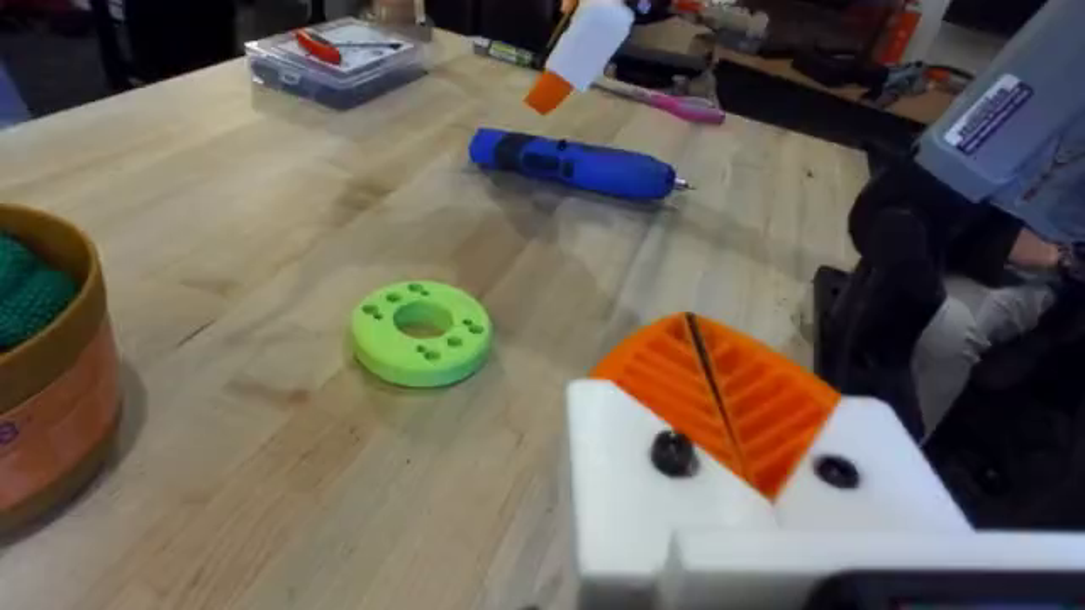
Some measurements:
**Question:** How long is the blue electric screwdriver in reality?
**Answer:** 23.0 cm

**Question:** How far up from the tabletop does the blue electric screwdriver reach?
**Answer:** 4.1 cm

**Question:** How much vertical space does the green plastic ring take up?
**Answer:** 2.0 cm

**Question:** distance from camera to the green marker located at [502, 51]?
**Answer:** 92.6 cm

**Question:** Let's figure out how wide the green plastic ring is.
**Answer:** 8.7 cm

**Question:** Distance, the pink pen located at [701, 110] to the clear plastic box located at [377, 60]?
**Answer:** 43.6 cm

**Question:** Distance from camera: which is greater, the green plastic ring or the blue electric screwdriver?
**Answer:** the blue electric screwdriver

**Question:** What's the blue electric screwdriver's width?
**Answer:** 4.3 cm

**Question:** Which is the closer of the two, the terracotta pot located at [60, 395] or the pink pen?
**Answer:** the terracotta pot

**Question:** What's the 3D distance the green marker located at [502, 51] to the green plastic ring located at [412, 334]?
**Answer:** 65.4 cm

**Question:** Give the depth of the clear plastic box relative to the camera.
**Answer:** 71.6 cm

